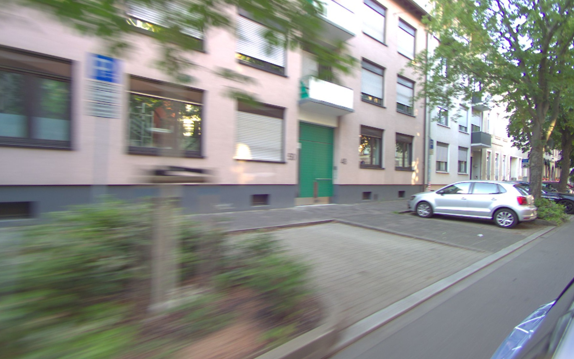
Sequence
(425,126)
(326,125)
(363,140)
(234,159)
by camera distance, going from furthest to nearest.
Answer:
1. (425,126)
2. (363,140)
3. (326,125)
4. (234,159)

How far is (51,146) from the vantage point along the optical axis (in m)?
6.46

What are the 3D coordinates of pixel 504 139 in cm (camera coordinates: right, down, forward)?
(2068, -364, 2919)

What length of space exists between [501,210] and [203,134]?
376 inches

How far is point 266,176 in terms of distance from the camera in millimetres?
10454

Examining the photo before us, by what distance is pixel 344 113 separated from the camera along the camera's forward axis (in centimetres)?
1294

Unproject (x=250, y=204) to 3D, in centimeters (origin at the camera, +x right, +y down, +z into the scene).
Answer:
(-121, 79, 1005)

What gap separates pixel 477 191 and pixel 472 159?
15606 mm

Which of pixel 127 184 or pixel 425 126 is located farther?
pixel 425 126

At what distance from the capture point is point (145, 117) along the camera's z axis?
13120 mm

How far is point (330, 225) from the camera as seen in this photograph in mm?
8684

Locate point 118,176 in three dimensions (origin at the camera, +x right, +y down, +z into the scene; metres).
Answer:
(-4.17, -0.07, 7.41)

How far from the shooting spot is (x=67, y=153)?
6717mm

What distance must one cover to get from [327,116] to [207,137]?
569 cm

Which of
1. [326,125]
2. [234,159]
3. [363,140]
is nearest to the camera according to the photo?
[234,159]

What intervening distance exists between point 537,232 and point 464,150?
15.9 meters

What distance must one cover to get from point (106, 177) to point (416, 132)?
52.0ft

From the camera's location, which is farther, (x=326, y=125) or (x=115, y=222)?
(x=326, y=125)

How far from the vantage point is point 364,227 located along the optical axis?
853 centimetres

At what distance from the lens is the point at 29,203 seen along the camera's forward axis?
6.52 m

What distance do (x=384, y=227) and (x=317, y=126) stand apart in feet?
18.4

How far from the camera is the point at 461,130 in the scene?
71.8ft

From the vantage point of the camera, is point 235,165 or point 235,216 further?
point 235,165
